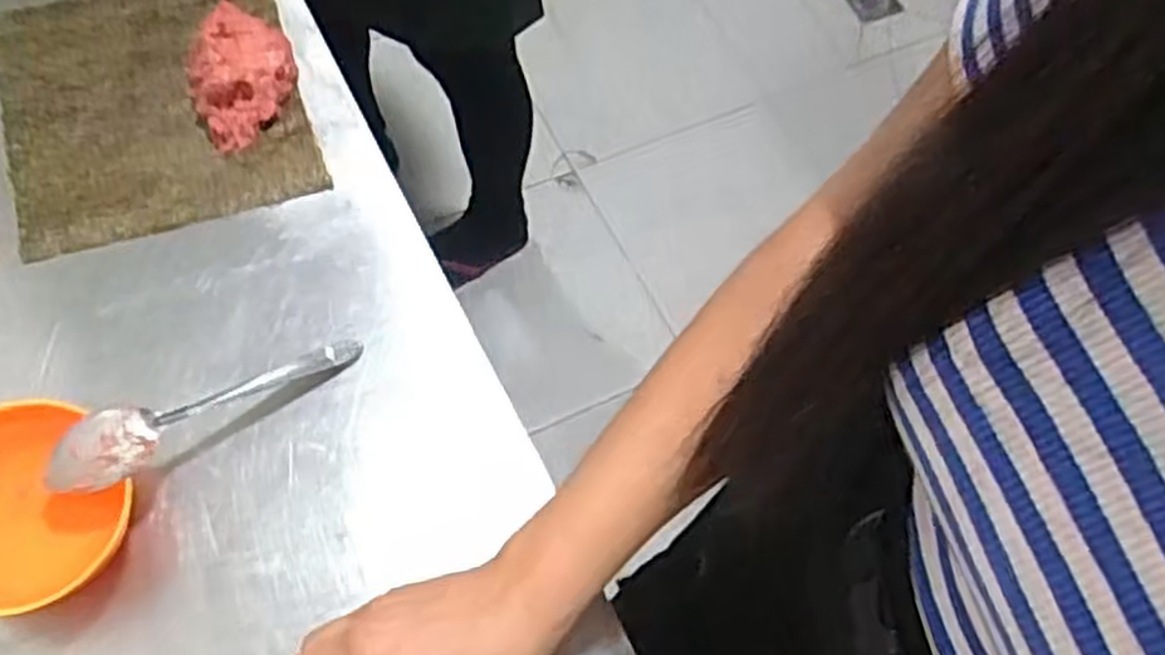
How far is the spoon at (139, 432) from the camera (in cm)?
50.0
